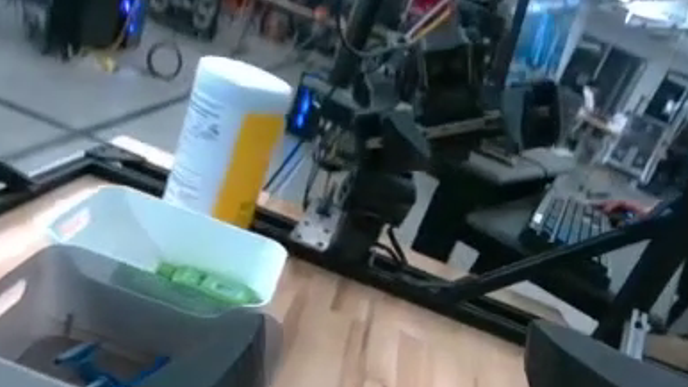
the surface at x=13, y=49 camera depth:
399.5 cm.
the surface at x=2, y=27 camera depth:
432.8 cm.
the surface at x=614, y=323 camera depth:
73.6 cm.
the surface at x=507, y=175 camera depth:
103.6 cm.
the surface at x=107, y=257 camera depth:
46.0 cm.
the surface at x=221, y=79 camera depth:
60.6 cm.
